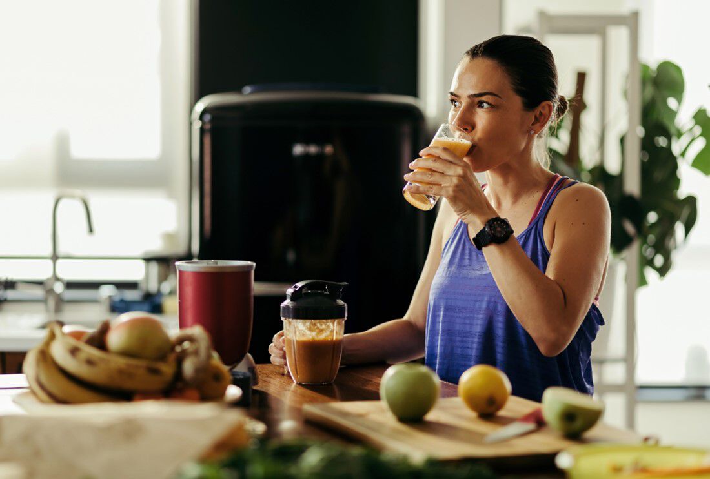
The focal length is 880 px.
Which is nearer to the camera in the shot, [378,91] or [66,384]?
[66,384]

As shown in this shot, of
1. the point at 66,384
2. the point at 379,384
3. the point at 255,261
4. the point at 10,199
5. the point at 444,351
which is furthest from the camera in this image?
the point at 10,199

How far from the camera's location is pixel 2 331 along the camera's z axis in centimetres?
318

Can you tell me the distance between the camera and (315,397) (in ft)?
5.01

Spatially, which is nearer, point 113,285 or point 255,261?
point 255,261

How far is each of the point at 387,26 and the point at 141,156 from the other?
4.27 feet

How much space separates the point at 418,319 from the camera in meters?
2.10

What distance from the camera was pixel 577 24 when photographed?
135 inches

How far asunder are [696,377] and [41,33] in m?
3.64

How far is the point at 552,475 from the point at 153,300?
270cm

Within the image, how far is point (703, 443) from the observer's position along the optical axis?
13.7 ft

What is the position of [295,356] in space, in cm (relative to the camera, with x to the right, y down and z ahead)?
(-11, 22, 164)

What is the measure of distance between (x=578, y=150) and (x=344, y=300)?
119 cm

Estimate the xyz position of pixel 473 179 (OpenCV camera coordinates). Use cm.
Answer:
(24, -12, 180)

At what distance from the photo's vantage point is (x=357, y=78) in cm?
404

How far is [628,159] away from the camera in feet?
11.4

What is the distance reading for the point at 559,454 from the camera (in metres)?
1.06

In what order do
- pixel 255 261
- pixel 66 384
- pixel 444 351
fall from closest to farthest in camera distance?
pixel 66 384 → pixel 444 351 → pixel 255 261

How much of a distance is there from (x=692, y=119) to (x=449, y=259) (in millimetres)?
2350

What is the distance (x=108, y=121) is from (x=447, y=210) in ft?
7.87

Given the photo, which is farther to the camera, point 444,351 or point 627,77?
point 627,77

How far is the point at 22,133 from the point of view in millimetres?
4051

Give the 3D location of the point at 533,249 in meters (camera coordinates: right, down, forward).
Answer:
(0.39, 0.02, 1.94)
